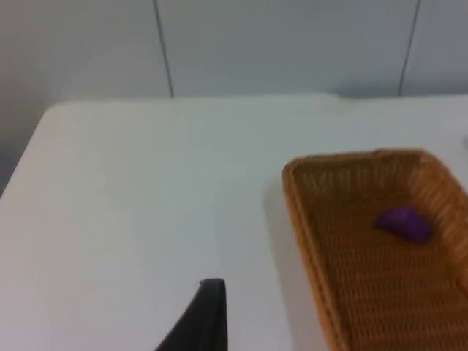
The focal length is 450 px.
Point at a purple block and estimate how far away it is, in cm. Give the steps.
Position in the image: (402, 221)
Opposite edges: (400, 236), (411, 205)
Apparent size = √((411 - 400)² + (236 - 205)²) = 33 px
Real size ≈ 3.8 cm
Depth = focal length × real size / apparent size = 450 × 3.8 / 33 = 51.8 cm
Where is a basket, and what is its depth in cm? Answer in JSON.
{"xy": [389, 292], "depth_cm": 48.2}
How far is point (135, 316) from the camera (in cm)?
47.5
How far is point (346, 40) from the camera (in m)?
0.754
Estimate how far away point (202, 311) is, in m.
0.124
